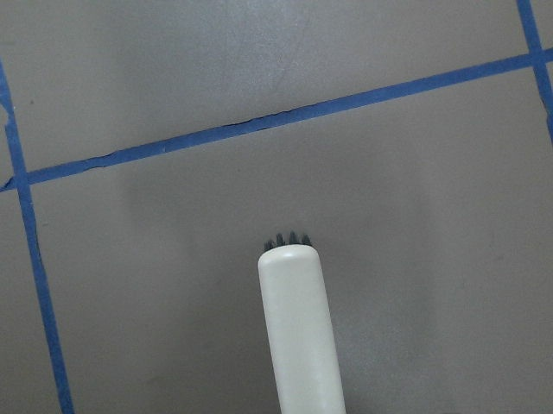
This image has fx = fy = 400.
The spot at pixel (x=476, y=357) is at a depth of 0.293 m.
From the look of it, the spot at pixel (x=524, y=341) is 0.292 m from the camera.
From the look of it, the spot at pixel (x=474, y=147) is 0.297 m from the camera.
The camera is separated from the spot at pixel (x=48, y=172) by 0.307 m.
